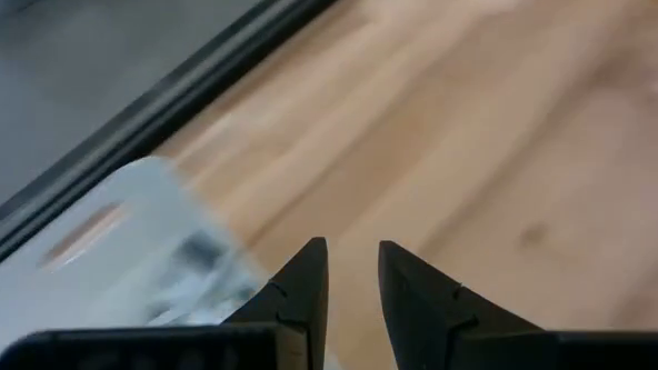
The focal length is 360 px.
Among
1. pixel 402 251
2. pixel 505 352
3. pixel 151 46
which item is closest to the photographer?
pixel 505 352

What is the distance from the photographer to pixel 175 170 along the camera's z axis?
31.4 centimetres

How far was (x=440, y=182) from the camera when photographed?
0.271 meters

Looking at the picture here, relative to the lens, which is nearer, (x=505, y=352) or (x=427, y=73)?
(x=505, y=352)

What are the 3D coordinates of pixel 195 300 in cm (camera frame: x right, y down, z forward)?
(-9.4, 8.1, 24.7)

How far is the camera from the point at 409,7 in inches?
13.91

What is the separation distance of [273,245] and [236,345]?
23.9 centimetres

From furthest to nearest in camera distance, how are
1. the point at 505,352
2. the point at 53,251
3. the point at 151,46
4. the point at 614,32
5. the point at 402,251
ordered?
the point at 151,46 > the point at 614,32 > the point at 53,251 > the point at 402,251 > the point at 505,352

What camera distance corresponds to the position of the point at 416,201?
267 mm

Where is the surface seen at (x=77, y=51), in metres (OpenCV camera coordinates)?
(-1.254, -0.665, 1.767)

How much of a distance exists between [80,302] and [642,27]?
1.610 feet

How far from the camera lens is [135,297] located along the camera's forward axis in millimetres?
264

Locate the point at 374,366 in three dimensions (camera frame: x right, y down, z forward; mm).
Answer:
(28, 114, 225)

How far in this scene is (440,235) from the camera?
9.99 inches

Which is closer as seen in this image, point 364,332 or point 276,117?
point 364,332

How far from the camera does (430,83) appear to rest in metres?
0.311

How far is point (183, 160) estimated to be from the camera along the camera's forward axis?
0.317 m

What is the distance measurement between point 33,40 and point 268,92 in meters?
2.233

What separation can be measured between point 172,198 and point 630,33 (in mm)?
383

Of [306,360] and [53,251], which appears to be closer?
[306,360]

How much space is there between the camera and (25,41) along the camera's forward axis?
1.863 meters

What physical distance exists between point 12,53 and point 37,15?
27.6 centimetres

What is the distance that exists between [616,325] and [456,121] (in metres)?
0.170
